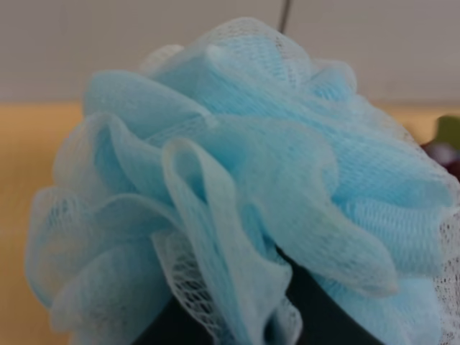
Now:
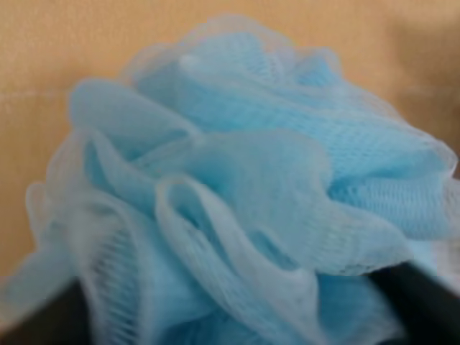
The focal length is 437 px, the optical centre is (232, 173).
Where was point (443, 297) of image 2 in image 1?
on the gripper
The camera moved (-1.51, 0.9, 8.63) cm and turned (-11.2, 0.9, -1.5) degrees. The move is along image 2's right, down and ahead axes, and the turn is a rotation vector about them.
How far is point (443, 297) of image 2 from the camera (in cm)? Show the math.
Same point in image 1: it moves with the camera, so can't triangulate
Depth ≈ 9.1 cm
